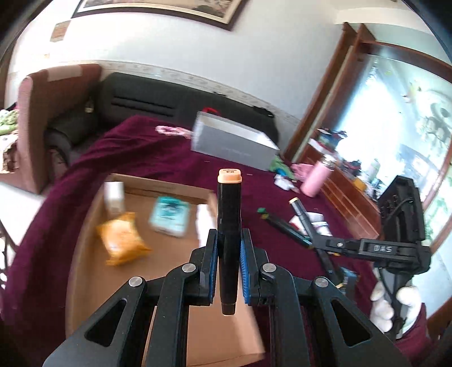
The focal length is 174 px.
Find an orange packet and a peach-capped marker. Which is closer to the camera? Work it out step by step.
Orange packet: pixel (123, 240), depth: about 18.4 cm
Peach-capped marker: pixel (229, 226), depth: about 9.8 cm
Compare the depths: 9.8 < 18.4
Answer: peach-capped marker
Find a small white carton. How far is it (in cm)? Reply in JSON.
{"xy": [115, 196], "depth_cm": 21.3}
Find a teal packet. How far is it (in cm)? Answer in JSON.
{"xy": [169, 216], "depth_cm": 26.3}
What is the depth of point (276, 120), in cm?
179.3
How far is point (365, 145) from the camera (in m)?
1.041
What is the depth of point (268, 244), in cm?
33.4
